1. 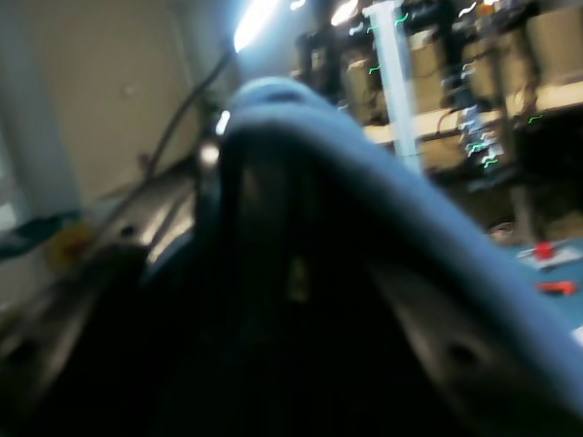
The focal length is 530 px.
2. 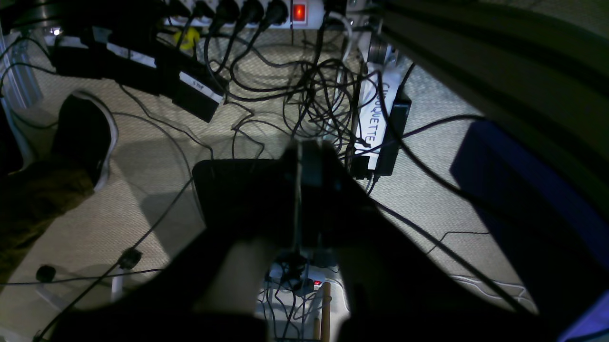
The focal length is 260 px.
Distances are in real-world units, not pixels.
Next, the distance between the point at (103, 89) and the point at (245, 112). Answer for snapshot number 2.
0.40 meters

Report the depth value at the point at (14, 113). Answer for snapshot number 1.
2.75 meters

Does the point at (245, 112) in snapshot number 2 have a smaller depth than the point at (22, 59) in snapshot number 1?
yes

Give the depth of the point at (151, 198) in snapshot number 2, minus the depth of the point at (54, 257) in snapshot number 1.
-1.52 meters

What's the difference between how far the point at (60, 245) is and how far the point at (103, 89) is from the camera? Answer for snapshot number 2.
0.37 meters

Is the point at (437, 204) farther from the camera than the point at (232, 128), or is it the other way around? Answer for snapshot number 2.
the point at (437, 204)

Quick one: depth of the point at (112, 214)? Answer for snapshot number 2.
0.97 meters

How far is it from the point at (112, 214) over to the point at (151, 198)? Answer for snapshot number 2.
0.20 meters

